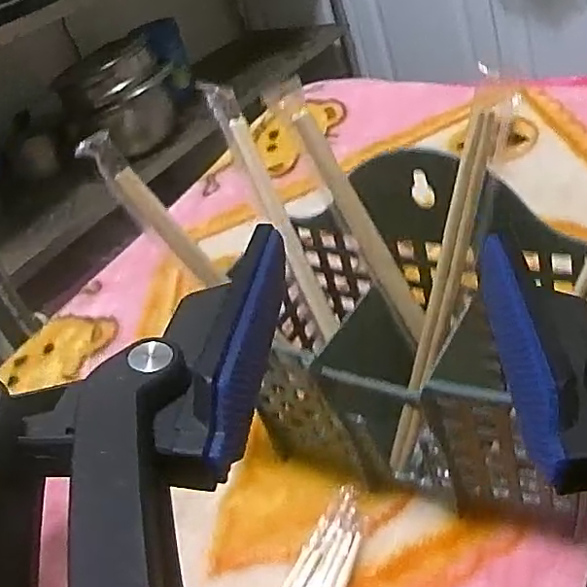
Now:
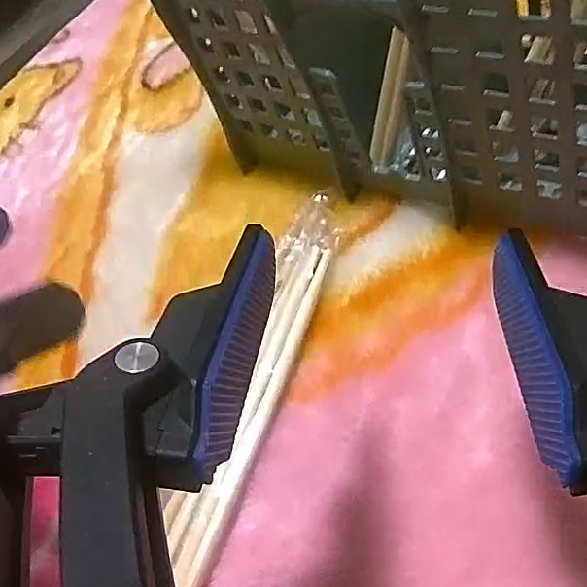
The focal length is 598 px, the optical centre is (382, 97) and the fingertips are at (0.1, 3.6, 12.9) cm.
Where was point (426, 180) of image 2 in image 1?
[435, 485]
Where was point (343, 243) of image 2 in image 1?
[370, 528]
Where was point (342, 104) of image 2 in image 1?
[368, 433]
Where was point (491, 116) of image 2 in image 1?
[485, 445]
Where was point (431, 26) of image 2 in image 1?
[442, 410]
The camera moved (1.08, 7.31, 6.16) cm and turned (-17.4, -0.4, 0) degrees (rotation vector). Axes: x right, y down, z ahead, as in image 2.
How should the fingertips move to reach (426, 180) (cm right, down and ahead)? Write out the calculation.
Match in image 1: (435, 485)
Lens distortion: too large to triangulate
Depth: about 21.8 cm
Right of the camera = (x - centre x) * depth / focal length = (426 - 382) * 21.8 / 598 = 1.6 cm
Down from the camera = (y - centre y) * depth / focal length = (180 - 97) * 21.8 / 598 = 3.0 cm
Offset = (right, down, depth) - fingertips = (1.6, 3.0, 21.8) - (0.1, 3.6, 12.9) = (1.5, -0.6, 8.9) cm
Between the fingers? no
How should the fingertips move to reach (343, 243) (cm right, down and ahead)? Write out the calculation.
Match in image 1: (370, 528)
Lens distortion: too large to triangulate
Depth: about 22.7 cm
Right of the camera: about -1.5 cm
Down from the camera: about 5.7 cm
Offset = (right, down, depth) - fingertips = (-1.5, 5.7, 22.7) - (0.1, 3.6, 12.9) = (-1.6, 2.1, 9.8) cm
Between the fingers? no
